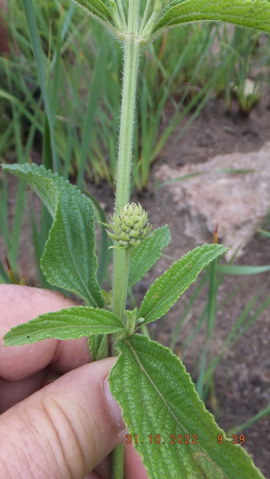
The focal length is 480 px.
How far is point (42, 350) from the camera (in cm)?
15.7
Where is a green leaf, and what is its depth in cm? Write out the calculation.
Position in the image: (64, 325)
Opposite edges: (5, 335), (117, 317)
Size in the image = √((117 - 5)² + (335 - 317)²) = 113 px
Real size ≈ 2.5 cm
Distance from the camera = focal length · real size / size in the image = 480 · 2.5 / 113 = 10.6 cm
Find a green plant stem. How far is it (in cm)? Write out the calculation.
Position in the image: (124, 174)
Opposite edges: (114, 476), (131, 0)
Size in the image = √((131 - 114)² + (476 - 0)²) = 476 px
Real size ≈ 11.2 cm
Distance from the camera = focal length · real size / size in the image = 480 · 11.2 / 476 = 11.3 cm
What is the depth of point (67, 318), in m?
0.106
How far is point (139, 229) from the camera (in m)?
0.102
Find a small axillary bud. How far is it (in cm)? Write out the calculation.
Position in the image: (129, 226)
Opposite edges: (114, 247), (142, 208)
Size in the image = √((142 - 114)² + (247 - 208)²) = 48 px
Real size ≈ 1.0 cm
Distance from the camera = focal length · real size / size in the image = 480 · 1.0 / 48 = 10.0 cm
